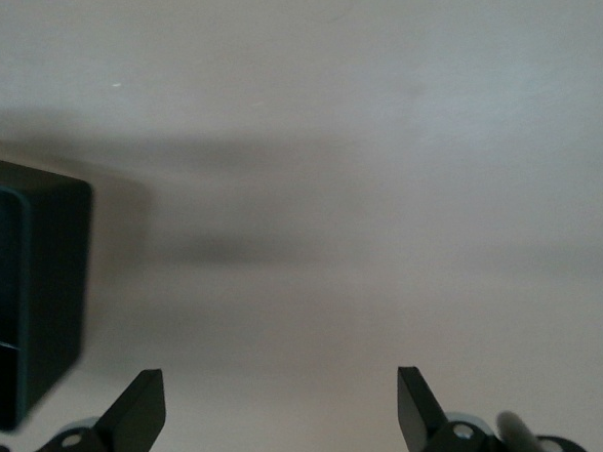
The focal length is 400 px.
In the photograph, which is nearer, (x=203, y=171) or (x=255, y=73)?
(x=255, y=73)

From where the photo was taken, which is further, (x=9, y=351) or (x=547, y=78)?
(x=9, y=351)

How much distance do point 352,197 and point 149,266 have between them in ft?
0.76

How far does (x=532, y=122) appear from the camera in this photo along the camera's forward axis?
1.151 ft

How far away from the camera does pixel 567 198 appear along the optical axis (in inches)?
14.24

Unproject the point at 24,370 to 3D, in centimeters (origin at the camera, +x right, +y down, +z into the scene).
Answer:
(-24.6, 12.9, 35.1)

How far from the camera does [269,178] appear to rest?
0.39 meters

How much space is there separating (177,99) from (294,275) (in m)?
0.21

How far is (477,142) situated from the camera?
361 millimetres

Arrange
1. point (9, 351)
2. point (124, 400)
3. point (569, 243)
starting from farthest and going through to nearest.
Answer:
point (9, 351) → point (569, 243) → point (124, 400)

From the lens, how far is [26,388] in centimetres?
36.1

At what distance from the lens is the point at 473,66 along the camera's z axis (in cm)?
34.6

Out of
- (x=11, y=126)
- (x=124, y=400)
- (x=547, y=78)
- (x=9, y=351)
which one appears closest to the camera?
(x=124, y=400)

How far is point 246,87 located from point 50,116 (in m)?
0.21

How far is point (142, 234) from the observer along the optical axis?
16.61 inches

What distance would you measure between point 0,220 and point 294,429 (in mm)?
399

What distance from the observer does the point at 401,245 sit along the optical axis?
39.1 cm

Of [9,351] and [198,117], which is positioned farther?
[9,351]

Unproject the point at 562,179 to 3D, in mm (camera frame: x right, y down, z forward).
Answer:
(240, -42, 359)

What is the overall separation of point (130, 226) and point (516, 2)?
41.8 centimetres

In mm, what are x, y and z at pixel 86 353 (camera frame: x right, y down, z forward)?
(-253, 150, 465)

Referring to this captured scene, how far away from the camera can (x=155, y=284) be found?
434 millimetres

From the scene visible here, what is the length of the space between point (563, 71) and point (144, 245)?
43.3 centimetres
